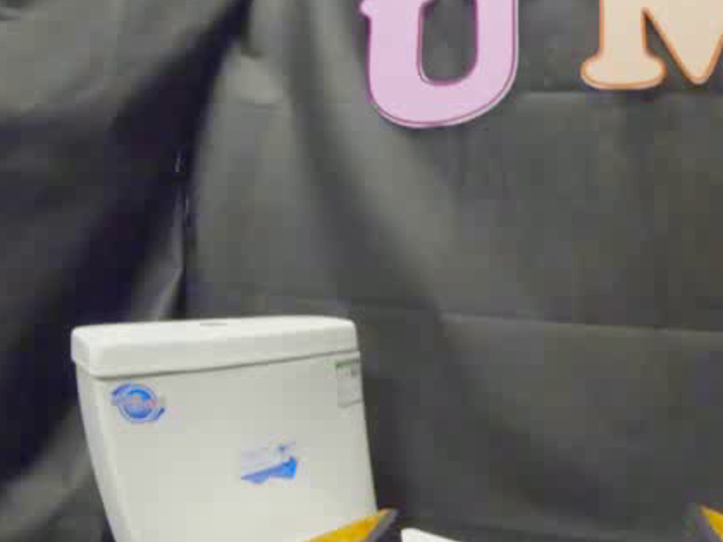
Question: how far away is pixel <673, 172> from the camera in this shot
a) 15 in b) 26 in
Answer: b)

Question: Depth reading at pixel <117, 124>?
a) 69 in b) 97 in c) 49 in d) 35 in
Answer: d)

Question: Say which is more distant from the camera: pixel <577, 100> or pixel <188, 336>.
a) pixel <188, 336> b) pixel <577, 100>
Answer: b)

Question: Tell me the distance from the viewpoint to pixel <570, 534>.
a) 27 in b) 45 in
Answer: a)

